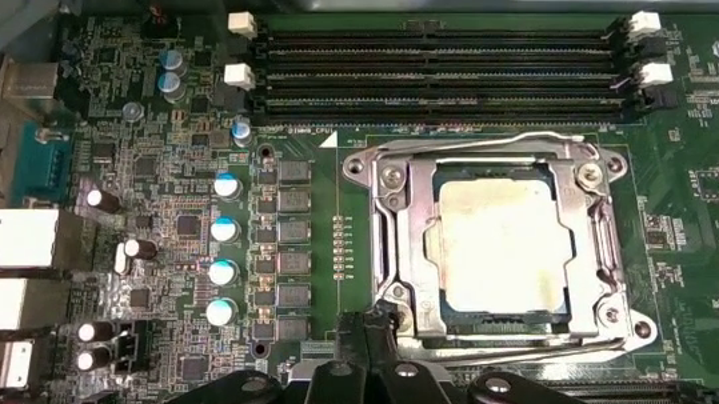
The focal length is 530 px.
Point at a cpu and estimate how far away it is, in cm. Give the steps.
Location: (499, 246)
Opposite edges: (424, 246), (572, 246)
Apparent size = 572 − 424 = 148 px
True size ≈ 5.0 cm
Distance from the camera = focal length × true size ÷ apparent size = 530 × 5.0 ÷ 148 = 17.9 cm
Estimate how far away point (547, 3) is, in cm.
20.6
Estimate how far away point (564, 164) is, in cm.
18.6
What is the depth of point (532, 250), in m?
0.175
